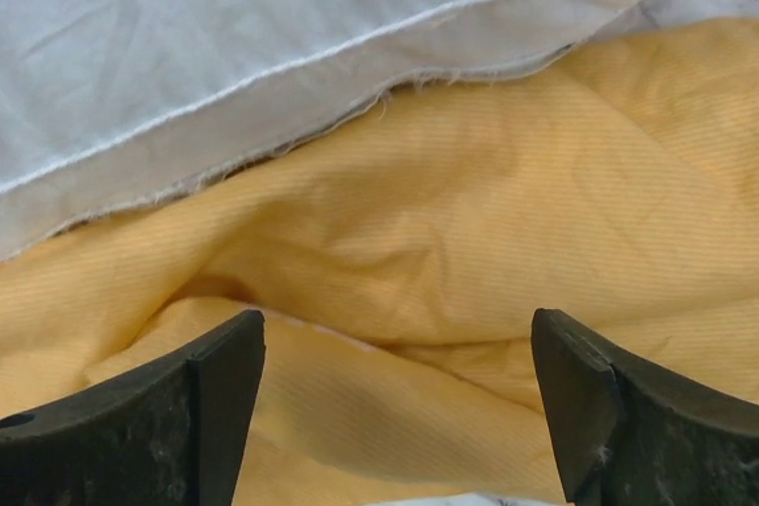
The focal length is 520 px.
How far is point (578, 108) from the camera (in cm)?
20.2
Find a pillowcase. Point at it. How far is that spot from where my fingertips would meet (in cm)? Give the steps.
Where the fingertips would meet: pixel (397, 318), depth: about 14.9 cm
Pillowcase: pixel (525, 188), depth: about 21.0 cm
Ahead = object depth - fingertip depth = 21.0 - 14.9 = 6.1 cm
Right of the fingertips: about 4.9 cm
Down from the fingertips: about -4.5 cm
Distance = sqrt(ahead^2 + right^2 + down^2) = sqrt(6.1^2 + 4.9^2 + (-4.5)^2) = 9.0 cm
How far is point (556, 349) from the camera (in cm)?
12.3
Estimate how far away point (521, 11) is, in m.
0.152
